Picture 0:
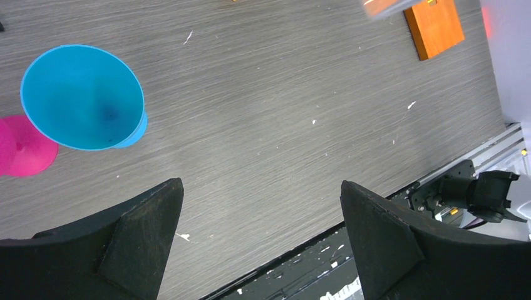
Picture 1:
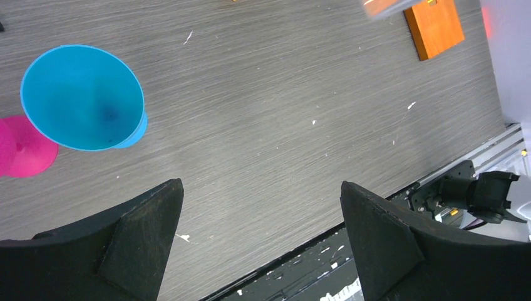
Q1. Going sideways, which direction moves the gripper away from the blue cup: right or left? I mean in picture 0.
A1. right

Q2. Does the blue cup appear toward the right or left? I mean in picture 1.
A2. left

